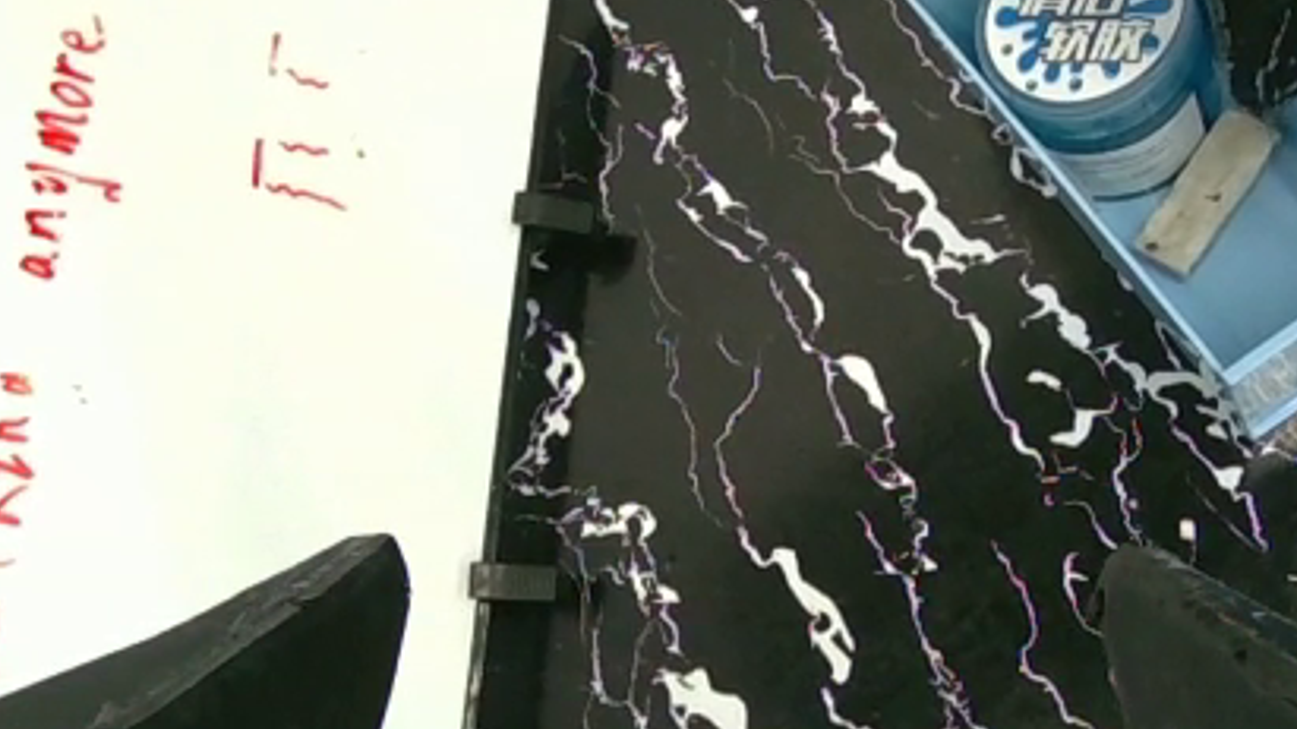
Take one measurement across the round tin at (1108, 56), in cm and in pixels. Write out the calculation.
True size ≈ 6.4 cm
Edges: (983, 56), (1203, 56)
Size in pixels = 1203 - 983 = 220 px
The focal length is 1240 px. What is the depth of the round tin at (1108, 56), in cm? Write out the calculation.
Depth = focal length * true size / size in pixels = 1240 * 6.4 / 220 = 36.1 cm
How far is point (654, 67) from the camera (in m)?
0.514
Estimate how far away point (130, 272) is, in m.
0.424
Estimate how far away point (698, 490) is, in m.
0.456
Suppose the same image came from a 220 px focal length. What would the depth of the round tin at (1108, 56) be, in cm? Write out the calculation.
Depth = focal length * true size / size in pixels = 220 * 6.4 / 220 = 6.4 cm
